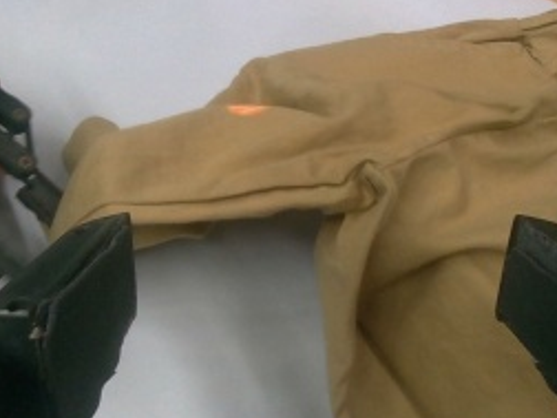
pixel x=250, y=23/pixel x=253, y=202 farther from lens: pixel x=250, y=23
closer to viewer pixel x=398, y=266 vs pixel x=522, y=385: pixel x=522, y=385
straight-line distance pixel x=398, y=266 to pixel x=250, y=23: 24 centimeters
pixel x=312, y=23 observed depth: 35 centimeters
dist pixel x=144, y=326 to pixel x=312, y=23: 25 centimeters
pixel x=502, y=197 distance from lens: 22 centimeters
